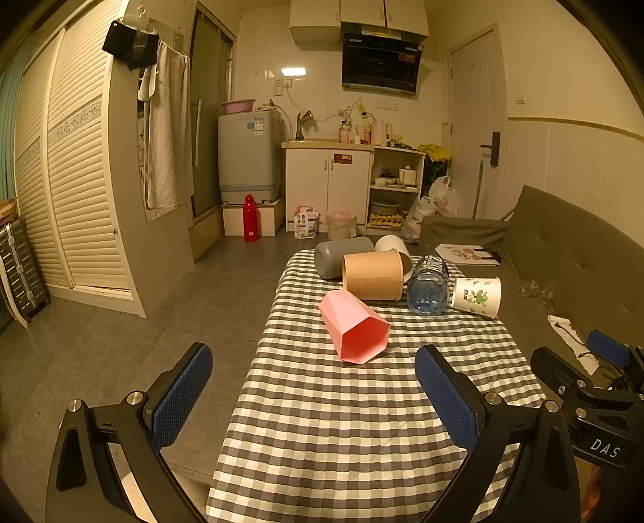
Query: Imagine someone sliding the tan paper cup at pixel [475, 295] over to the brown cardboard cup at pixel [370, 274]. Right or left, in the image?
Result: Left
Query: Is the 17 centimeters finger gap too small to fit the brown cardboard cup at pixel [370, 274]? Return a boolean.
Result: False
